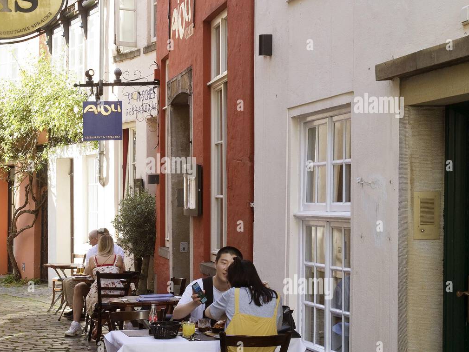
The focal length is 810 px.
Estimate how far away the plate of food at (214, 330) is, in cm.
639.1
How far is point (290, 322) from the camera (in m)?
5.930
